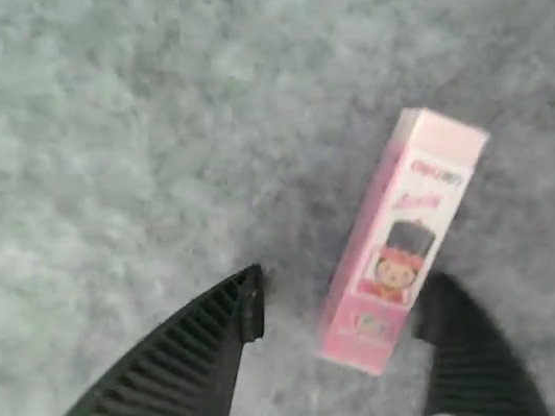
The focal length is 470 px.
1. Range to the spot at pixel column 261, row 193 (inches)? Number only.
4.6
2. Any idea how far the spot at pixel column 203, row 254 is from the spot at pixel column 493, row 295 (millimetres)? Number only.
77
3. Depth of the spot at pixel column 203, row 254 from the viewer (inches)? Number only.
4.7
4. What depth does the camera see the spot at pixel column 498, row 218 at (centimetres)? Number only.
11.8
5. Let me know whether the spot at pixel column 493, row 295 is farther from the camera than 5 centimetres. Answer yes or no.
Yes
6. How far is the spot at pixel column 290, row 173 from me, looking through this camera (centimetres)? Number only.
11.5
